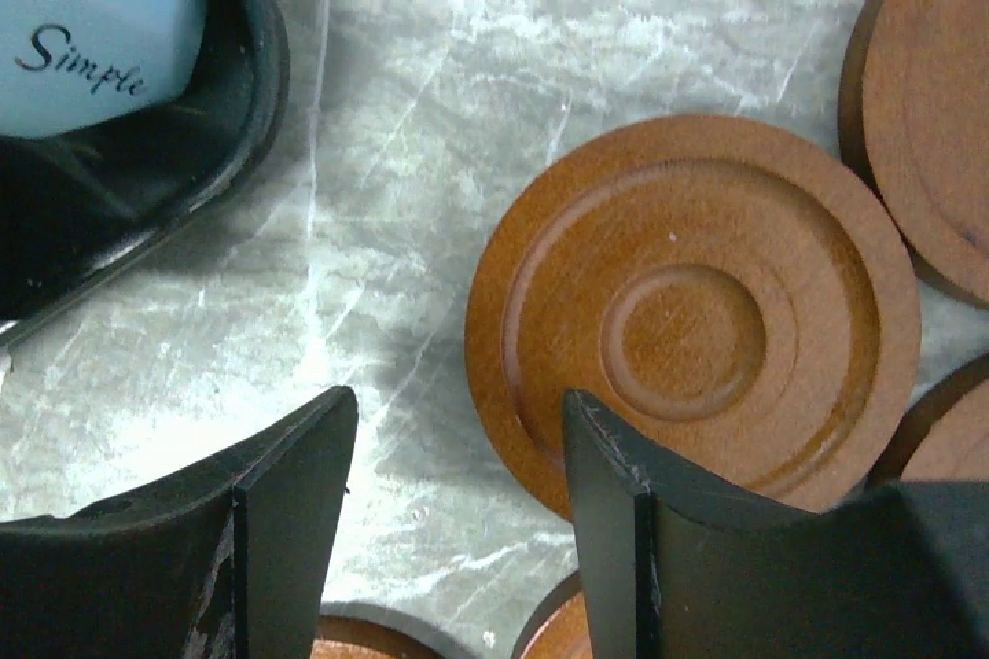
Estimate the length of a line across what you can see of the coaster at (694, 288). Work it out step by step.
Physical span ~ 10.8 cm
Edges: (467, 320), (918, 308)
Span in the image = sqrt((918 - 467)**2 + (320 - 308)**2) = 451 px
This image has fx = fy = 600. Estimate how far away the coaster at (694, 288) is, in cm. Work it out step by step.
Distance = focal length * physical span / span in the image = 600 * 10.8 / 451 = 14.4 cm
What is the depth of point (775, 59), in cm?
14.8
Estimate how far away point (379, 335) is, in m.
0.165
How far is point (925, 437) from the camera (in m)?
0.146
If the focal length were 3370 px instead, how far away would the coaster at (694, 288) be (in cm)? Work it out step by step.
Distance = focal length * physical span / span in the image = 3370 * 10.8 / 451 = 80.7 cm
